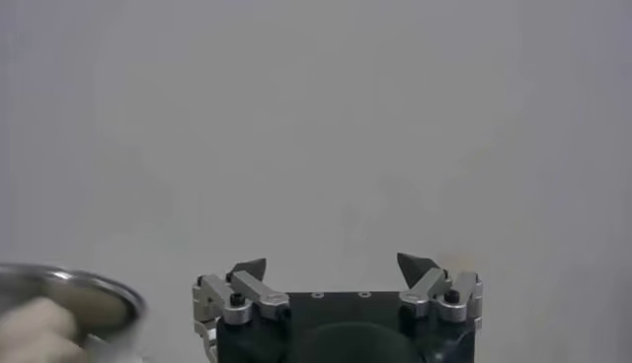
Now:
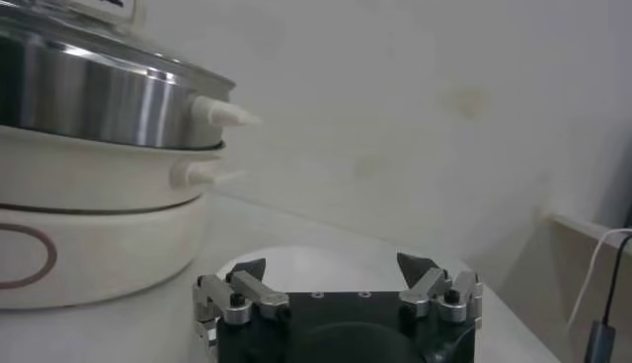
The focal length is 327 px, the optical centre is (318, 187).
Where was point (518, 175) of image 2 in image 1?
[526, 341]
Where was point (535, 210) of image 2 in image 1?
out of view
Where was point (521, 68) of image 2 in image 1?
[500, 218]
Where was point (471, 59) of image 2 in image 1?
[442, 214]
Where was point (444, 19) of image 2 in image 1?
[406, 176]
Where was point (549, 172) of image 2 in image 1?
[564, 335]
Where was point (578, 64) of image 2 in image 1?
[562, 210]
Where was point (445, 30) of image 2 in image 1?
[409, 186]
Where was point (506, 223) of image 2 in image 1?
out of view
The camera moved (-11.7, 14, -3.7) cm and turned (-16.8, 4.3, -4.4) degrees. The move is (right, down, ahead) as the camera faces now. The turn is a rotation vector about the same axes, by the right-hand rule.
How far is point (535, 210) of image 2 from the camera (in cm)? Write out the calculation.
Same point in image 1: out of view, so can't triangulate
Depth ≈ 67.9 cm
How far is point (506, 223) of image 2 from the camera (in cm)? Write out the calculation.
Same point in image 1: out of view, so can't triangulate
Depth ≈ 68.6 cm
